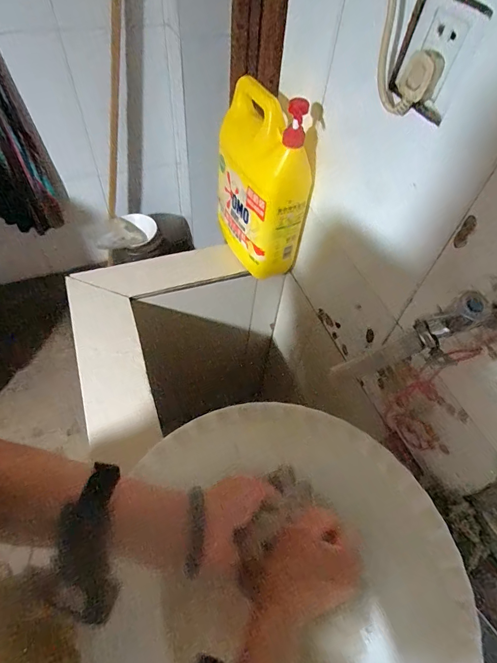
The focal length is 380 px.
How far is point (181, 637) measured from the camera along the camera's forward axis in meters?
0.436

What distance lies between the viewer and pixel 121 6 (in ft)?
3.795

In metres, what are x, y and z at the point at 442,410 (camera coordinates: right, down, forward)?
(0.261, 0.107, 0.511)

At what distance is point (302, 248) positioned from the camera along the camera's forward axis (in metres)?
0.792

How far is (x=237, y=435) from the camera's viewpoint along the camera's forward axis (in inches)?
18.62

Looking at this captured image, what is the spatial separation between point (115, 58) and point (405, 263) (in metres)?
1.196

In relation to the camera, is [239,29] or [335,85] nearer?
[335,85]

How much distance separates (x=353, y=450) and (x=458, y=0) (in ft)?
1.575

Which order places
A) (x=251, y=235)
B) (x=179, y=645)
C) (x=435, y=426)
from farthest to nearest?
(x=251, y=235) > (x=435, y=426) > (x=179, y=645)

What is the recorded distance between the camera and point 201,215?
6.037ft

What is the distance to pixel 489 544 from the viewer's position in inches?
19.85

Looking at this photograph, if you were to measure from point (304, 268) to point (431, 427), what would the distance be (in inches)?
16.65

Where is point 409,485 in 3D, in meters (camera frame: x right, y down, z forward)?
(0.187, 0.179, 0.440)

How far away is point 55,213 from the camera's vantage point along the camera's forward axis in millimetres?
1354

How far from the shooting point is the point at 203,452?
46.1 cm

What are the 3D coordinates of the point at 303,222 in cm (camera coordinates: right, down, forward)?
(10.6, -21.0, 72.9)

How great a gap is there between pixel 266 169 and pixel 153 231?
0.955 metres

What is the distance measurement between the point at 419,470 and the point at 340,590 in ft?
0.686

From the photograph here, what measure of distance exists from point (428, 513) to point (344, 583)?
0.134 metres

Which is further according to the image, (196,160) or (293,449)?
(196,160)

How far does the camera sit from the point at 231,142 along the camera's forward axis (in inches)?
27.44

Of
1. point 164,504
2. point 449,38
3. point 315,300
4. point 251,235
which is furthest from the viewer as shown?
point 315,300

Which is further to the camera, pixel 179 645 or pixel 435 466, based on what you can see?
pixel 435 466
